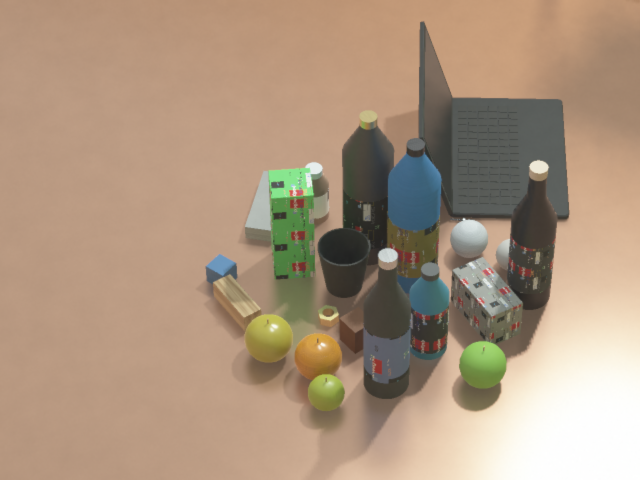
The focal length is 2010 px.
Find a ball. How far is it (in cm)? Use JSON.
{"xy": [469, 238], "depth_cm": 348.6}
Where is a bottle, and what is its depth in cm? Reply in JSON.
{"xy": [367, 182], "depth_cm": 338.1}
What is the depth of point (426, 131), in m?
3.506
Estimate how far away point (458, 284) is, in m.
3.405
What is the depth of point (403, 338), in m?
3.218
